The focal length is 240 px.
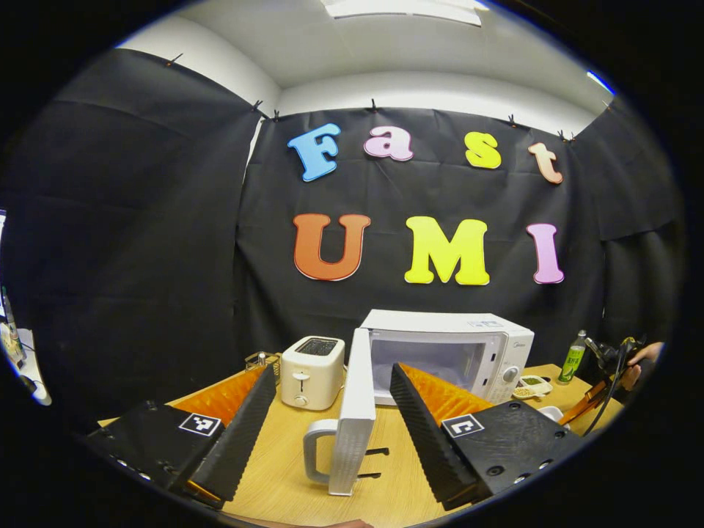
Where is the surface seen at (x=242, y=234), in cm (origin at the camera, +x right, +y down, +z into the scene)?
(-43.9, -13.8, 86.3)

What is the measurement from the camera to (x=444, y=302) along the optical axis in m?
0.817

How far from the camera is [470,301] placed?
0.803 meters

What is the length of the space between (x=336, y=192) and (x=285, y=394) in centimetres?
83.0

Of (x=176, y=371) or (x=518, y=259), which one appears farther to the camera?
(x=518, y=259)

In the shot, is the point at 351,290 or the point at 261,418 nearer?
the point at 261,418

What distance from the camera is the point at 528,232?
2.499 feet

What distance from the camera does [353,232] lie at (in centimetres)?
88.7

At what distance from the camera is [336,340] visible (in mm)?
583

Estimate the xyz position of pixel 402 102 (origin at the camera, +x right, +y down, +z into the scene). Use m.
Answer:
(0.278, -0.974, 0.944)

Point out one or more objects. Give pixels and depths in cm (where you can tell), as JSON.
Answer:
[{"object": "white microwave oven", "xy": [461, 345]}, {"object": "white toaster", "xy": [312, 370], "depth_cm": 41.6}, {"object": "microwave door", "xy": [355, 411]}]

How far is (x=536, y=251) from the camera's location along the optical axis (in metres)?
0.739

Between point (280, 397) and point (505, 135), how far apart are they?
1.480m

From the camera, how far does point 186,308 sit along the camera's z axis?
66.0 centimetres

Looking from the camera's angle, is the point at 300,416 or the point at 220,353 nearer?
the point at 300,416

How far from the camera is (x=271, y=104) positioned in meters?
1.045

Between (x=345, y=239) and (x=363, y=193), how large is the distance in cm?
23.2

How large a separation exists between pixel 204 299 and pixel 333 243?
1.784 feet
